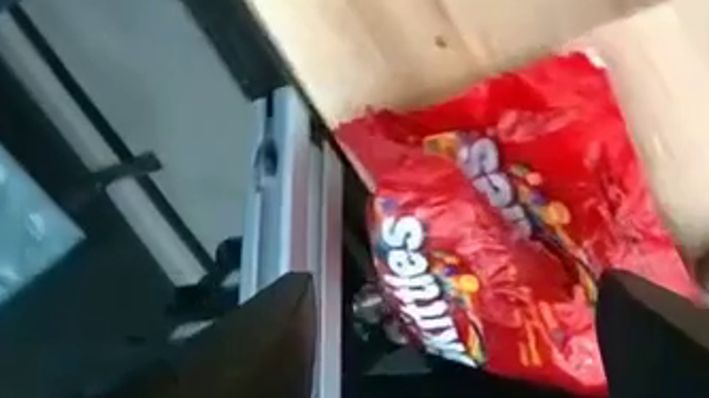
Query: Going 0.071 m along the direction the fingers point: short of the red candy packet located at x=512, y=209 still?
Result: no
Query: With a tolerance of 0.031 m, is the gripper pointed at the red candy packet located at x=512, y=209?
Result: yes
